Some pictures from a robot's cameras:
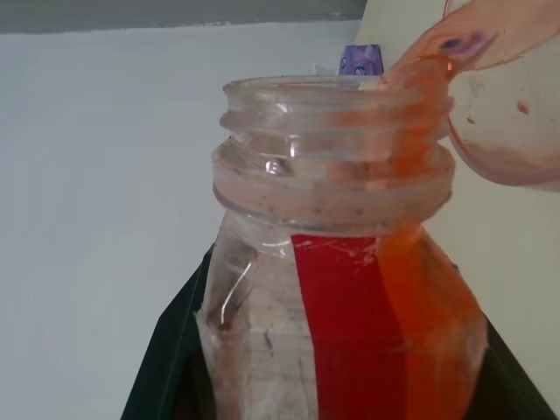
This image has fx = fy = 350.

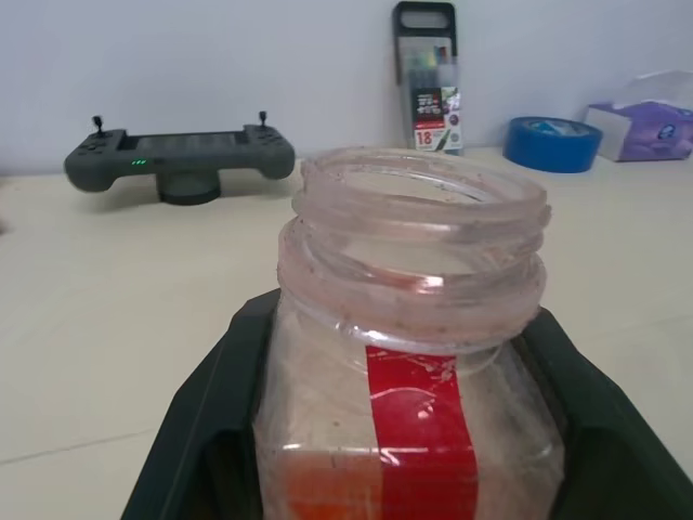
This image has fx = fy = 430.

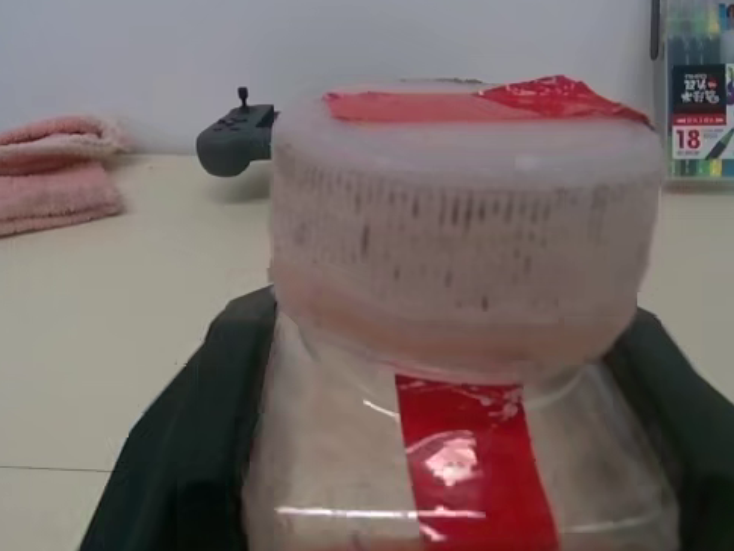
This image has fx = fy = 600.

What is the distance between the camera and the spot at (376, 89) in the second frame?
Estimated at 56.2 cm.
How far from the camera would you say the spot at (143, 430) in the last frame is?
6.5 cm or so.
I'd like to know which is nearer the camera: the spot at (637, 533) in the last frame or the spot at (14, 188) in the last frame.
Looks like the spot at (637, 533) in the last frame.
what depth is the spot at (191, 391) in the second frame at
Roughly 6.6 cm.
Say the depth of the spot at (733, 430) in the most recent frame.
Maybe 6.6 cm.
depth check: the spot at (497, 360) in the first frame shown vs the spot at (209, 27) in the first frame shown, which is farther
The spot at (209, 27) in the first frame shown sits farther back.
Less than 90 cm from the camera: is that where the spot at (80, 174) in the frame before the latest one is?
yes
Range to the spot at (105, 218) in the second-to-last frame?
40.9 cm or so.
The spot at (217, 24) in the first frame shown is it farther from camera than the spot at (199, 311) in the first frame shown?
yes
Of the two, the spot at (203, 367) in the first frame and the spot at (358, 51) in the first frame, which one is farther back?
The spot at (358, 51) in the first frame is further.
